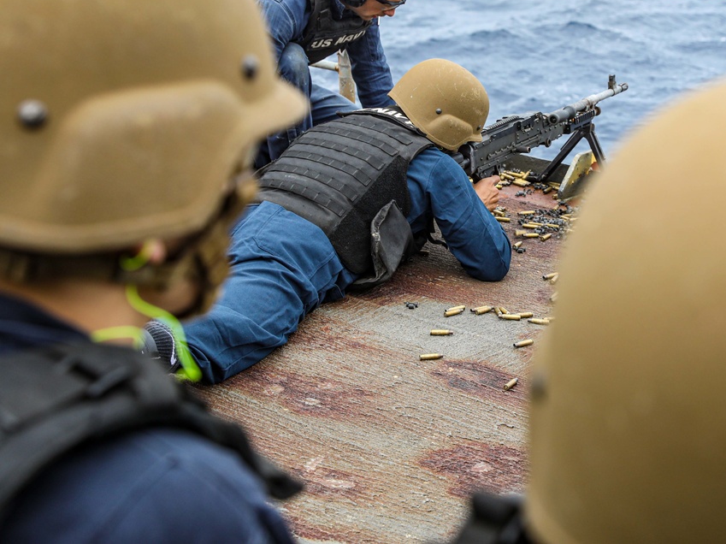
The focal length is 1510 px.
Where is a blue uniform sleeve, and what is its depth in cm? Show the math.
Position in the image: (457, 215)
Endpoints: (416, 157), (503, 277)
Apparent span = √((503 − 416)² + (277 − 157)²) = 148 px
True span ≈ 37.6 cm
Distance from the camera = focal length × true span / apparent span = 1510 × 37.6 / 148 = 383.6 cm
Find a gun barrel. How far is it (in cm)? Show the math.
Position in the image: (585, 103)
Endpoints: (548, 121), (628, 85)
Apparent span = √((628 − 548)² + (121 − 85)²) = 88 px
True span ≈ 26.8 cm
Distance from the camera = focal length × true span / apparent span = 1510 × 26.8 / 88 = 459.9 cm
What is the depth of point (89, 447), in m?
2.088
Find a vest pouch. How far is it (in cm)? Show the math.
Position in the image: (387, 245)
Endpoints: (369, 288), (399, 209)
Apparent span = √((399 − 369)² + (288 − 209)²) = 85 px
True span ≈ 20.9 cm
Distance from the camera = focal length × true span / apparent span = 1510 × 20.9 / 85 = 371.3 cm
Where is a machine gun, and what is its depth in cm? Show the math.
Position in the image: (535, 135)
Endpoints: (458, 164), (628, 85)
Apparent span = √((628 − 458)² + (164 − 85)²) = 187 px
True span ≈ 55.1 cm
Distance from the camera = focal length × true span / apparent span = 1510 × 55.1 / 187 = 444.9 cm
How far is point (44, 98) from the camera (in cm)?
214.8
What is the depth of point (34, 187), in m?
2.158
